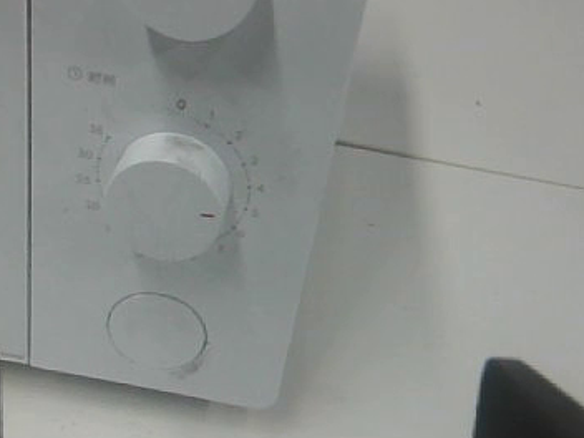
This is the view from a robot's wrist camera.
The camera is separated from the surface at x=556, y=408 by 11 centimeters.
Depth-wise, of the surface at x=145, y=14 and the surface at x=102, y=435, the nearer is the surface at x=145, y=14.
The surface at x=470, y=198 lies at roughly 50 centimeters from the camera.
